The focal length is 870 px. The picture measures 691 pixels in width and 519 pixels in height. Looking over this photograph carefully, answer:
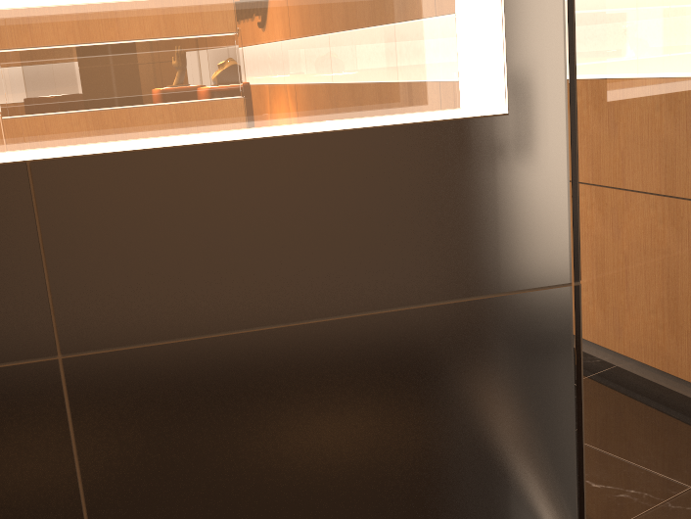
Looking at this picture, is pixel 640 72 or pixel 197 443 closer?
pixel 640 72

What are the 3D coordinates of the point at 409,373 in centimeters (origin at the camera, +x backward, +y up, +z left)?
(-252, -33, -19)

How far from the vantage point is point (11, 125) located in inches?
85.1

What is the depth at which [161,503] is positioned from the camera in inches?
96.1

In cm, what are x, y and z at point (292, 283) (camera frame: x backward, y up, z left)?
(-239, -7, 15)

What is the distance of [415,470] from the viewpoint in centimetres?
259

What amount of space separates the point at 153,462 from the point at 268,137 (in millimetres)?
950

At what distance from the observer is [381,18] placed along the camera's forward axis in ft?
7.54

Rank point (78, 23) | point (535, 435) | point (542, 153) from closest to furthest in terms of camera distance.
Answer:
point (78, 23), point (542, 153), point (535, 435)

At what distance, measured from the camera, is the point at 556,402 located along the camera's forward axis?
264cm

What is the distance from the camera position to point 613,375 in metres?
2.45

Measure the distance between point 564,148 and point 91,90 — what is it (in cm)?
130

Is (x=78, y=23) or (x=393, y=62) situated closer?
(x=78, y=23)

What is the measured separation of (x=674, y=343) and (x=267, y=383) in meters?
1.09

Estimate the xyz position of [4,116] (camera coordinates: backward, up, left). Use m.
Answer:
(-2.15, 0.35, 0.84)

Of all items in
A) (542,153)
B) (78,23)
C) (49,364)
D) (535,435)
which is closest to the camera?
(78,23)

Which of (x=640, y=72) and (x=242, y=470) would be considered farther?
(x=242, y=470)

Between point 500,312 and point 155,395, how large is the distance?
101 cm

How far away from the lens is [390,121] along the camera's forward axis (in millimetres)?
2360

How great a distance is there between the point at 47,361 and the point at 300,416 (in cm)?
70

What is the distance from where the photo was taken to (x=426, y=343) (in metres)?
2.51

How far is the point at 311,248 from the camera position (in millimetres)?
2381

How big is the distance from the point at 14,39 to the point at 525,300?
155cm
